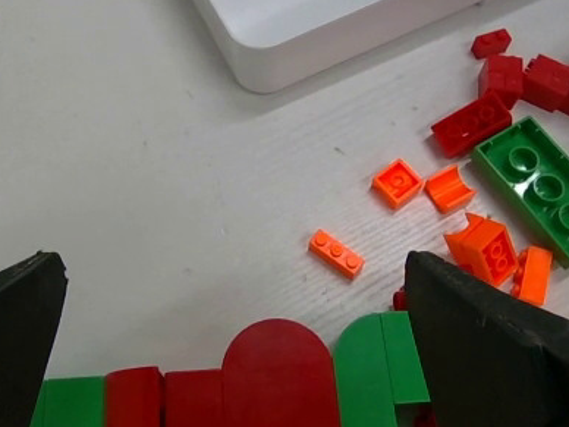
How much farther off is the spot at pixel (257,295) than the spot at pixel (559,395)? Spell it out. seventeen centimetres
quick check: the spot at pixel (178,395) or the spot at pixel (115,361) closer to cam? the spot at pixel (178,395)
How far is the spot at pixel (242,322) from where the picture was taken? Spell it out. twenty-four centimetres
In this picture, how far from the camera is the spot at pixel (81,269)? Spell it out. twenty-five centimetres
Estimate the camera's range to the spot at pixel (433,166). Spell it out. twenty-seven centimetres
